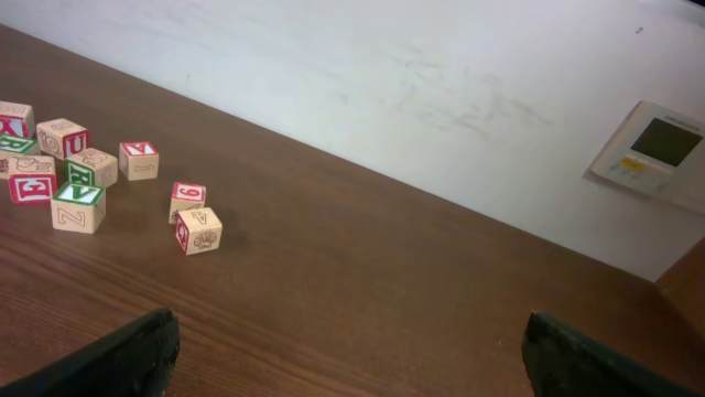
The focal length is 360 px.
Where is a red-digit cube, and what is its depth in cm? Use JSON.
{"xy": [190, 199], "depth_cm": 34.8}
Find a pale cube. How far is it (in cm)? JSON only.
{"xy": [199, 231], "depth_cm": 31.9}
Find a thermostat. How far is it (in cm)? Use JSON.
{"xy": [650, 148], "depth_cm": 54.8}
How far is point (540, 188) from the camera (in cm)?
61.6
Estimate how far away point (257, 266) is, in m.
0.344
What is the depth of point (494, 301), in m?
0.432
